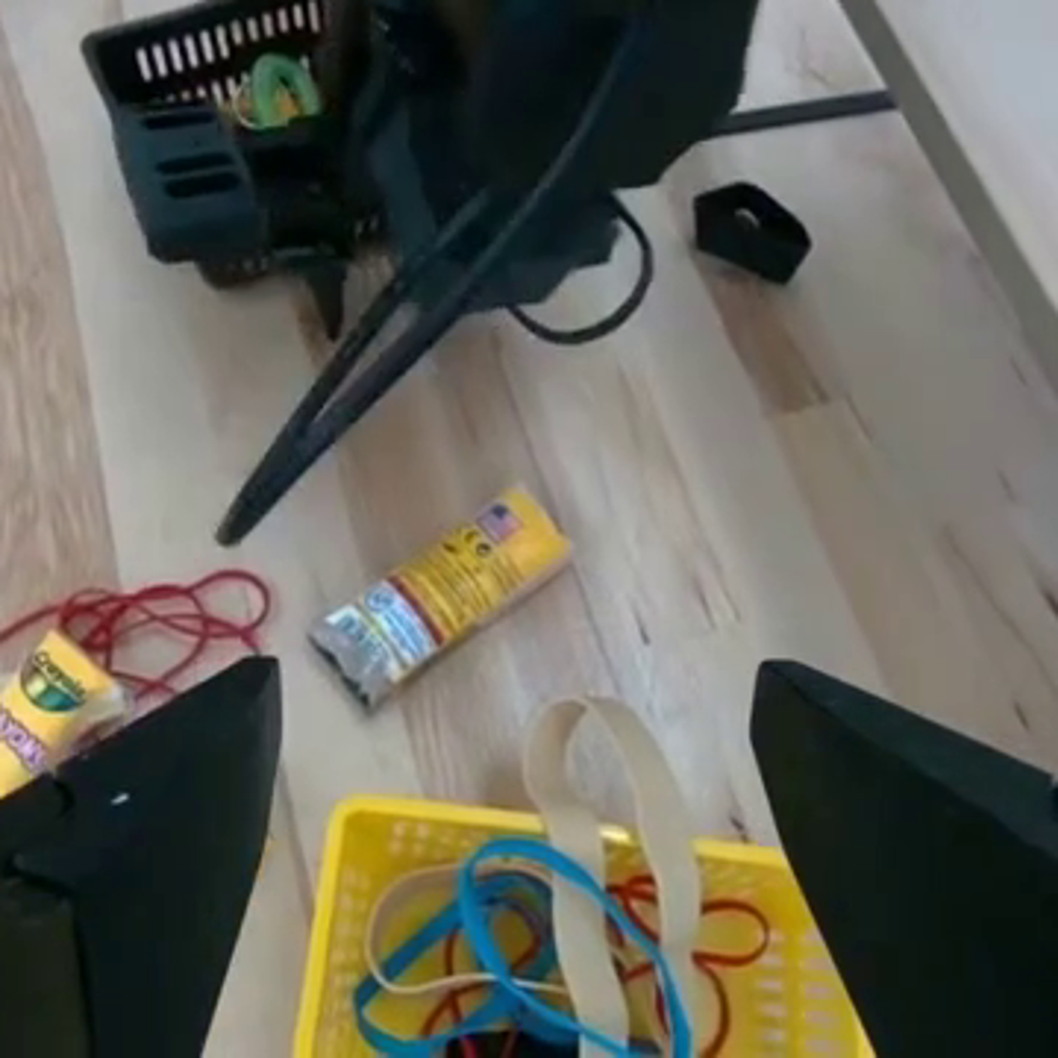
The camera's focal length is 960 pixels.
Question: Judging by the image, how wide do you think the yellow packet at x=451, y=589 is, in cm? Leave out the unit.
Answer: 3.3

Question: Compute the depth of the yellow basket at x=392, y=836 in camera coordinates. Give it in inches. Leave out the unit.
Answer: 11.1

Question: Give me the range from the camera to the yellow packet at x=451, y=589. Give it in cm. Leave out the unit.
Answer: 33.2

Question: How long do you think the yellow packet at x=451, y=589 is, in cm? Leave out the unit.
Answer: 9.2

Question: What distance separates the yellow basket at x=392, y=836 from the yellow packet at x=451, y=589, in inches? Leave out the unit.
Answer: 3.5

